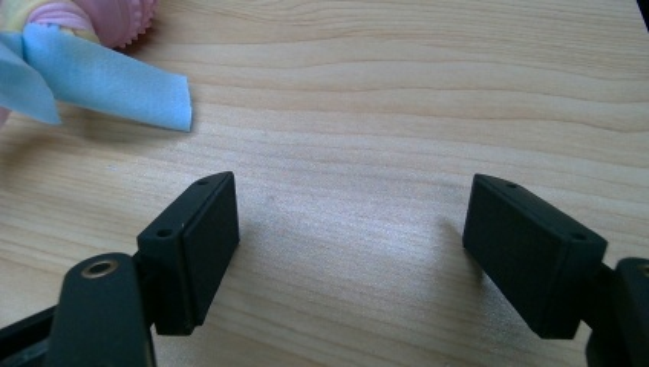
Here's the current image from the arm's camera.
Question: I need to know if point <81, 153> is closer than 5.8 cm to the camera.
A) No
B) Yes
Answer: A

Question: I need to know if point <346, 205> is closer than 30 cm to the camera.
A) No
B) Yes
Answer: B

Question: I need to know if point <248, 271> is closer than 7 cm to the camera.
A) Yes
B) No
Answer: B

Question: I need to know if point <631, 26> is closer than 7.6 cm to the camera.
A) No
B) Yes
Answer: A

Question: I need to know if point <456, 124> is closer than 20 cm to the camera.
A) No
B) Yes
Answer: B

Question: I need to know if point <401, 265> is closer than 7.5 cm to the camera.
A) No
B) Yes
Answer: A

